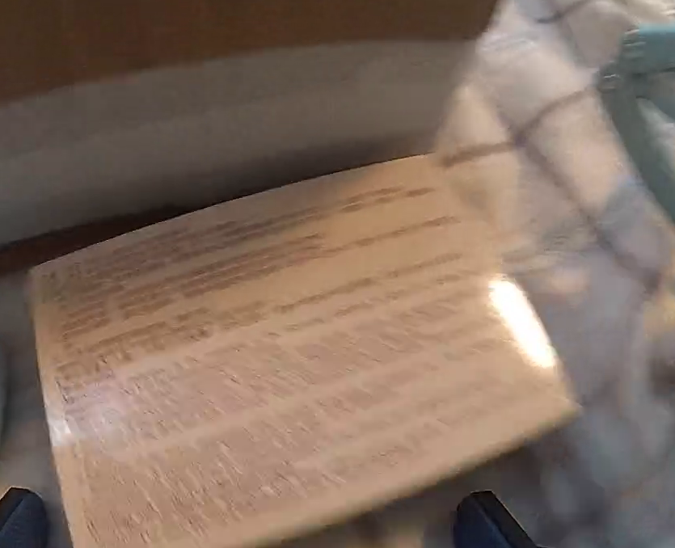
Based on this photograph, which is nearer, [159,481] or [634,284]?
[159,481]

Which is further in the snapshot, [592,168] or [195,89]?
[592,168]

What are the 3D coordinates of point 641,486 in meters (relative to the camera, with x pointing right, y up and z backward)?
(0.079, -0.048, -0.100)

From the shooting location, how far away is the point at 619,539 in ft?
0.307

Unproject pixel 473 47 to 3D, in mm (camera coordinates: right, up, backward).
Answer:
(32, 52, -102)

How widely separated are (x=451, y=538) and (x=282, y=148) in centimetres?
9.6

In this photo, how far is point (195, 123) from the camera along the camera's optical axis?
93 millimetres

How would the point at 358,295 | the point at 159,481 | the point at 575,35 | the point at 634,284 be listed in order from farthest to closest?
the point at 575,35 > the point at 634,284 > the point at 358,295 > the point at 159,481

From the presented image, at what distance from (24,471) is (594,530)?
0.139 m

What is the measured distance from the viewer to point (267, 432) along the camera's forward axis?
0.270 ft

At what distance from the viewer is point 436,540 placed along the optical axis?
100 mm

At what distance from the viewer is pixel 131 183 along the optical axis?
3.99 inches

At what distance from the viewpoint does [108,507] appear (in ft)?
0.239

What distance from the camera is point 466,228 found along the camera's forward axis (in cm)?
10.7

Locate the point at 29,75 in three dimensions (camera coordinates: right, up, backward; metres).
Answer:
(-0.049, 0.036, -0.068)

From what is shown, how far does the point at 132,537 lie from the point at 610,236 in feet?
0.503

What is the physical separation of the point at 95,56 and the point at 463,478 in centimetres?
11.5

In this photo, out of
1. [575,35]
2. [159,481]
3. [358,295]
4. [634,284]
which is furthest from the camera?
[575,35]

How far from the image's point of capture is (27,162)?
83 millimetres

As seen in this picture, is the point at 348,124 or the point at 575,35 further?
the point at 575,35

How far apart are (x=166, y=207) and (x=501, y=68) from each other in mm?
144

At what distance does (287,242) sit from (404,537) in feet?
0.229

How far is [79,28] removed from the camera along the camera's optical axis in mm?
65
